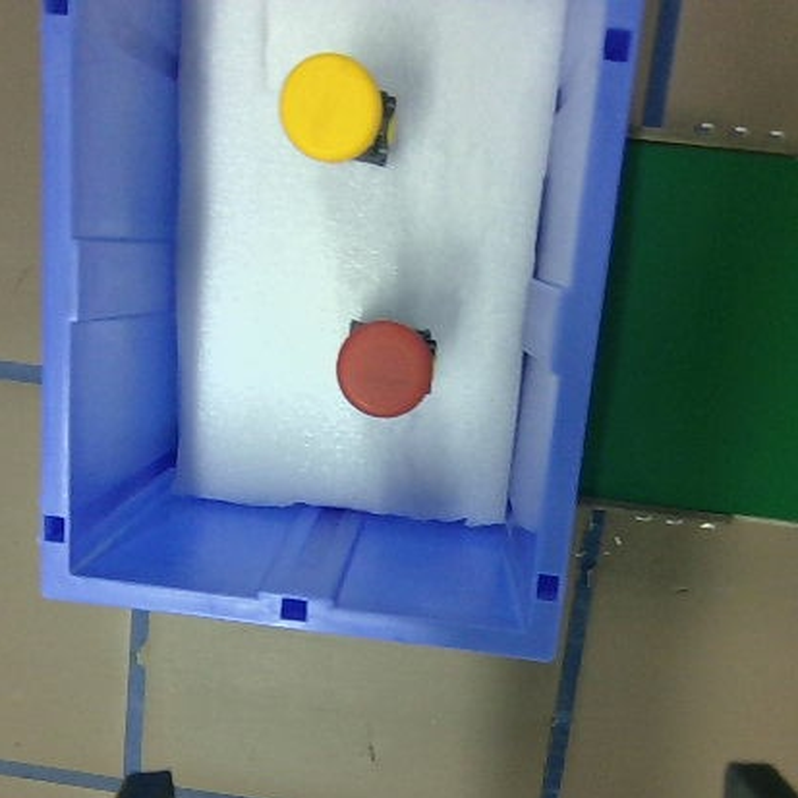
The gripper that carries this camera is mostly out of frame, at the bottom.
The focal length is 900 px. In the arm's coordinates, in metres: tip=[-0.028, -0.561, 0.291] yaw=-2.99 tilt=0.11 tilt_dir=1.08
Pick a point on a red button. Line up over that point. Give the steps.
Red button: pixel (387, 362)
Going straight down, the gripper lands at: (439, 470)
Offset right in the image ≈ -0.019 m
Offset up in the image ≈ 0.060 m
Image right, in the arm's axes = (cos(yaw), sin(yaw)) = (cos(-2.99), sin(-2.99)) = (-0.989, -0.151)
Image up, in the arm's axes = (-sin(yaw), cos(yaw)) = (0.151, -0.989)
Move = offset right * image right + offset up * image up = -0.019 * (-0.989, -0.151) + 0.060 * (0.151, -0.989) = (0.028, -0.056) m
New position = tip + move = (-0.028, -0.561) + (0.028, -0.056) = (0.000, -0.617) m
Length of the move = sqrt(0.028^2 + (-0.056)^2) = 0.063 m
Already lined up (within 0.02 m)? 0.063 >= 0.02, so no
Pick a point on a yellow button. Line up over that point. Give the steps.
Yellow button: pixel (331, 95)
Going straight down, the gripper lands at: (439, 470)
Offset right in the image ≈ -0.038 m
Offset up in the image ≈ 0.156 m
Image right, in the arm's axes = (cos(yaw), sin(yaw)) = (cos(-2.99), sin(-2.99)) = (-0.989, -0.151)
Image up, in the arm's axes = (-sin(yaw), cos(yaw)) = (0.151, -0.989)
Move = offset right * image right + offset up * image up = -0.038 * (-0.989, -0.151) + 0.156 * (0.151, -0.989) = (0.061, -0.149) m
New position = tip + move = (-0.028, -0.561) + (0.061, -0.149) = (0.033, -0.710) m
Length of the move = sqrt(0.061^2 + (-0.149)^2) = 0.161 m
Already lined up (within 0.02 m)? 0.161 >= 0.02, so no
